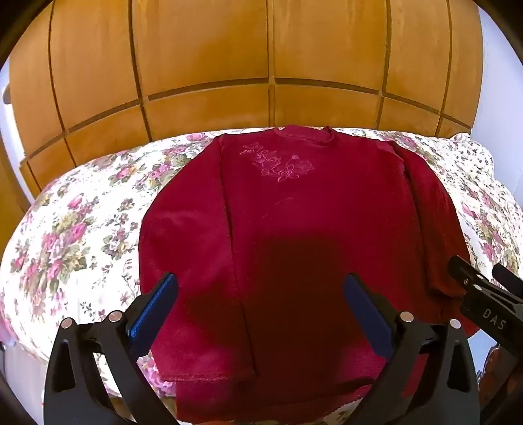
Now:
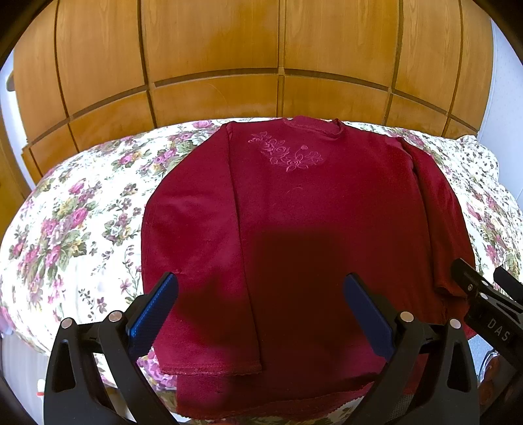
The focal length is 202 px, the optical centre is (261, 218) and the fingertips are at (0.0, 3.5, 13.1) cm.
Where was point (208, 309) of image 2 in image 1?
[203, 319]
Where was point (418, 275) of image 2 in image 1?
[411, 278]
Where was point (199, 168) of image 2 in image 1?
[192, 182]
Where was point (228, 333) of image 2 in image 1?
[223, 342]
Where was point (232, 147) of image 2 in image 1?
[224, 160]
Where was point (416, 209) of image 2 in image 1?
[408, 213]
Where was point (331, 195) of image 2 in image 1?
[323, 203]
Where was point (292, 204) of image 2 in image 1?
[284, 214]
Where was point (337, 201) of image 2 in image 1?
[328, 210]
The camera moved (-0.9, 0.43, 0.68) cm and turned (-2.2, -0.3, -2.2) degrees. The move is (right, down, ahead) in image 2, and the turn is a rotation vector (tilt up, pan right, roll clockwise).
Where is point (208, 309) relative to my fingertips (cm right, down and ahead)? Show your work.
Match in image 1: (203, 319)
Lens distortion: too large to triangulate
Estimated depth ≈ 15.5 cm
Right of the camera ≈ -4.5 cm
Down from the camera ≈ 7.7 cm
From the fingertips = (right, down, depth) − fingertips = (-4.5, 7.7, 15.5) − (0.0, 3.5, 13.1) = (-4.5, 4.2, 2.4) cm
Between the fingers? no
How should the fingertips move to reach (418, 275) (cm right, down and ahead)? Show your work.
Match in image 1: (411, 278)
Lens distortion: too large to triangulate
Estimated depth ≈ 17.6 cm
Right of the camera ≈ 18.3 cm
Down from the camera ≈ 6.6 cm
From the fingertips = (right, down, depth) − fingertips = (18.3, 6.6, 17.6) − (0.0, 3.5, 13.1) = (18.3, 3.1, 4.5) cm
Between the fingers? no
